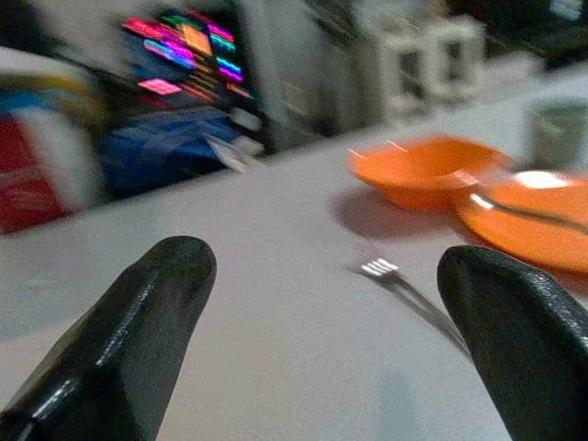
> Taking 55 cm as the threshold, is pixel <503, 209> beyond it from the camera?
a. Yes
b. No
b
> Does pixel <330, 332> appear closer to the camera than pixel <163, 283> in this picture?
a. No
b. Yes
a
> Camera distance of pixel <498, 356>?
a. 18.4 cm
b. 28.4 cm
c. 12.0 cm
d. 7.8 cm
d
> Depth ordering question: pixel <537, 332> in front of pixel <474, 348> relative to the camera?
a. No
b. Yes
b
